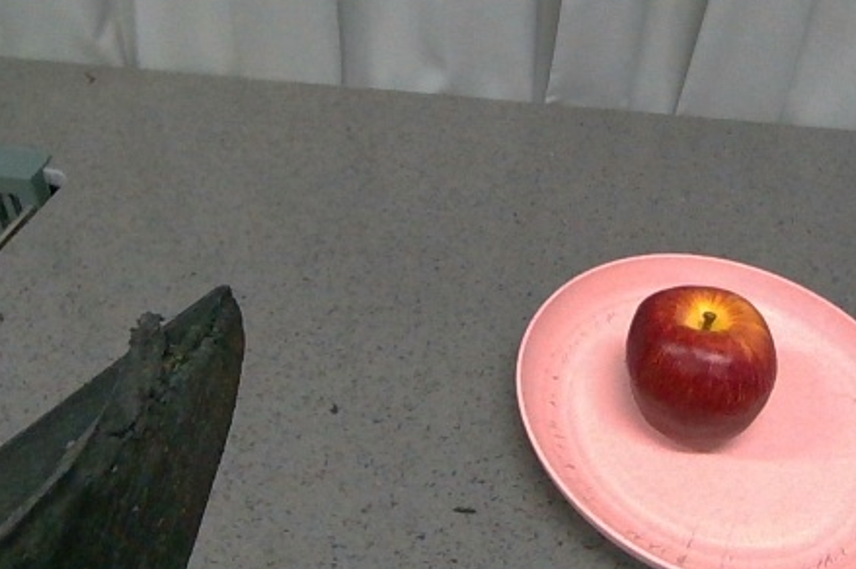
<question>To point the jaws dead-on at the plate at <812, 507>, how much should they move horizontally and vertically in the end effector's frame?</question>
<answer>6.1in right, 11.1in down</answer>
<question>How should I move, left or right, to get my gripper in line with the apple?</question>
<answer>Right</answer>
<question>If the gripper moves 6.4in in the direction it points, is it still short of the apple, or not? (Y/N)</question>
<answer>Y</answer>
